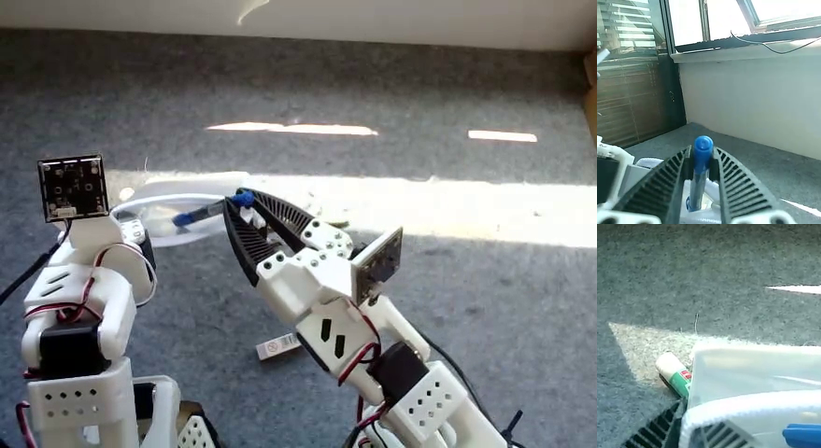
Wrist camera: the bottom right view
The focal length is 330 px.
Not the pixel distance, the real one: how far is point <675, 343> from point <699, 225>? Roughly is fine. roughly 164 mm
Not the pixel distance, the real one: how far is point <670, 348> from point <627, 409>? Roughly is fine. roughly 70 mm
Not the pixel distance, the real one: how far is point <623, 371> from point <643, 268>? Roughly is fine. roughly 126 mm
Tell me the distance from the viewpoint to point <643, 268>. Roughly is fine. roughly 367 mm
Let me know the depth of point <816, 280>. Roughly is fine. roughly 356 mm
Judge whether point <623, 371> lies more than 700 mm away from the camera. no
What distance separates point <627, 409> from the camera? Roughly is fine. roughly 279 mm
